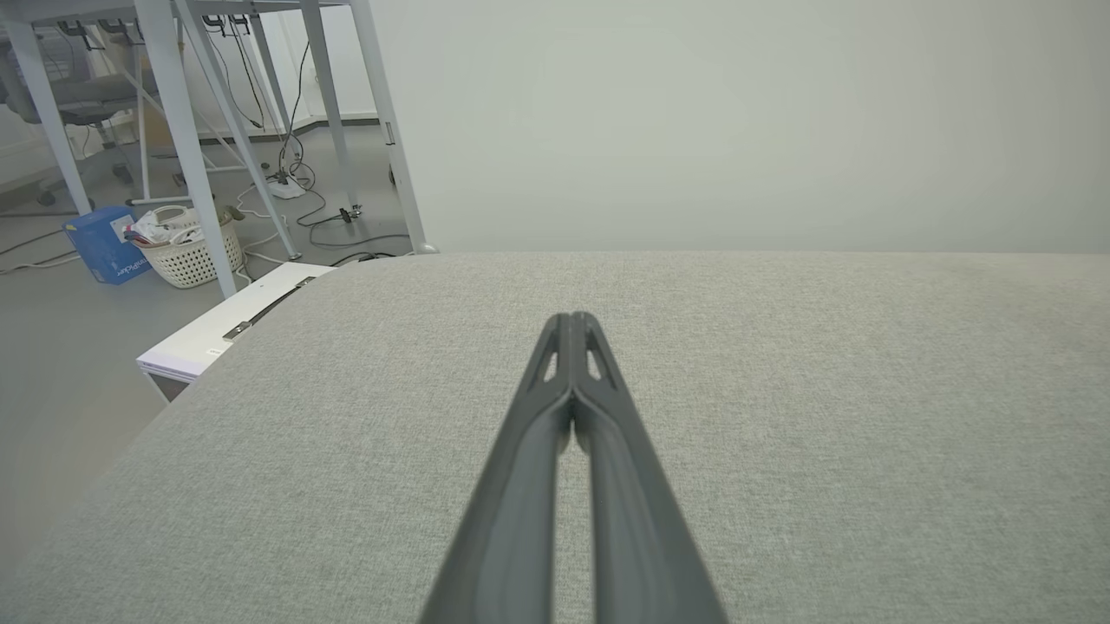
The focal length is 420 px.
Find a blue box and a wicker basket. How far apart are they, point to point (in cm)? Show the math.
Blue box: at (114, 258), depth ≈ 124.7 cm
Wicker basket: at (179, 261), depth ≈ 116.5 cm
Difference in the image plane ≈ 29.9 cm
Depth difference = 124.7 − 116.5 = 8.2 cm
Distance = √(difference in the image plane² + depth difference²) = √(29.9² + 8.2²) = 31.0 cm
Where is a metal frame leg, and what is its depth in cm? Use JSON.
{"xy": [310, 31], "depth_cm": 124.1}
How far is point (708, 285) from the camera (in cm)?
38.8
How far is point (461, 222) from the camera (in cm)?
73.8
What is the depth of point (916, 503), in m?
0.21
